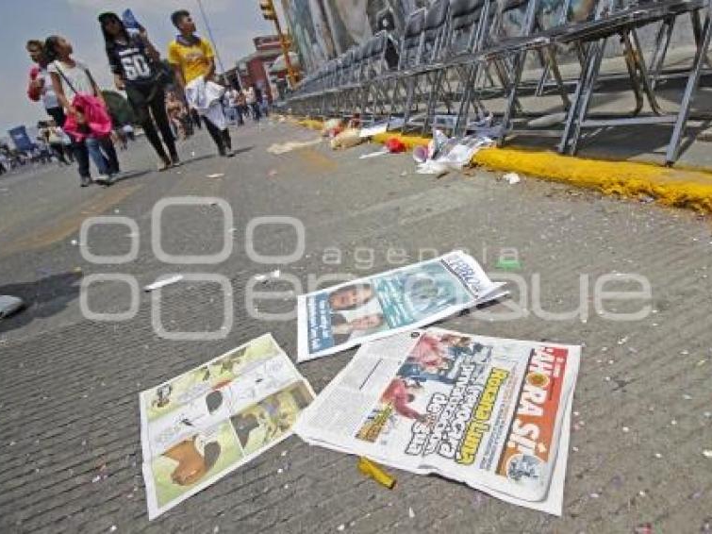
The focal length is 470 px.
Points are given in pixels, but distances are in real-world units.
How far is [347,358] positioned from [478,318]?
1.37ft

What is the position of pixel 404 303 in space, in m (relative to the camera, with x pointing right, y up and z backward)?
(0.16, -0.12, -1.60)

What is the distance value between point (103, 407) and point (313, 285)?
2.85 feet

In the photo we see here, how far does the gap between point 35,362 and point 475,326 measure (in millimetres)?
1642

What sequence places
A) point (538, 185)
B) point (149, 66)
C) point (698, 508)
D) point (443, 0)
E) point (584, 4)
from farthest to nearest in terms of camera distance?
point (149, 66) > point (443, 0) > point (584, 4) > point (538, 185) > point (698, 508)

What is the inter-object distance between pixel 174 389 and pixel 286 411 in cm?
41

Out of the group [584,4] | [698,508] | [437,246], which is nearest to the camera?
[698,508]

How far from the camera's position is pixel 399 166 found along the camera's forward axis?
366cm

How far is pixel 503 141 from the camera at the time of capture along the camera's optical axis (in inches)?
123

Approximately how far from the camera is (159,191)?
16.4 ft

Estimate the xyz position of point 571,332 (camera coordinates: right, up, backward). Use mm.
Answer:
(581, -176, -1290)

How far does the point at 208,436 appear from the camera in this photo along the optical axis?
47.0 inches

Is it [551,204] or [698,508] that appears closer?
[698,508]

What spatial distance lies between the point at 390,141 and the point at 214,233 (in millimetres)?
2018

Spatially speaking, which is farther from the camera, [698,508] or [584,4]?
[584,4]

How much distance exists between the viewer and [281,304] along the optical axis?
184cm

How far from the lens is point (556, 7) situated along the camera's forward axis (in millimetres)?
5361

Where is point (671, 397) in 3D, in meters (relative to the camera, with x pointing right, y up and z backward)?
(0.66, -0.27, -1.01)

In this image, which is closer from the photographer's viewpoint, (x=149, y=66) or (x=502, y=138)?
(x=502, y=138)

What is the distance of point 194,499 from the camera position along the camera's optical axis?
103 centimetres

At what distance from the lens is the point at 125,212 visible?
4.24 metres

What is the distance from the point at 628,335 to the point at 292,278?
128 centimetres

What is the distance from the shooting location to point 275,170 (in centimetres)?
492
